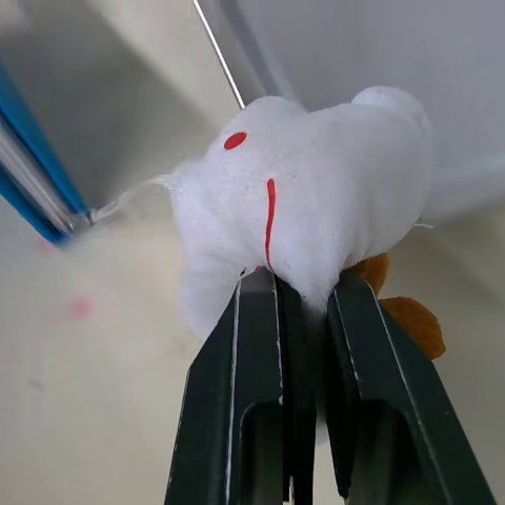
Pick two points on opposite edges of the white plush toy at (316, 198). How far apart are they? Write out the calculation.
Actual size ≈ 6.4 cm
Edges: (179, 230), (430, 172)
Size in the image = √((430 - 179)² + (230 - 172)²) = 258 px
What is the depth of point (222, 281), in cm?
10.1
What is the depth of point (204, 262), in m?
0.105
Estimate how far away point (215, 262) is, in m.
0.102
